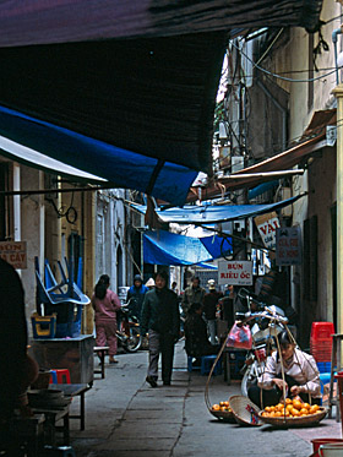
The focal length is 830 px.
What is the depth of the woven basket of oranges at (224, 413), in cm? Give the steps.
Opposite edges: (221, 401), (230, 423)
Actual size: about 30.1 cm
Size in pixels = sqrt((230 - 221)^2 + (423 - 401)^2) = 24 px
Distance from the camera = focal length * actual size / size in pixels = 830 * 30.1 / 24 = 1041.0 cm
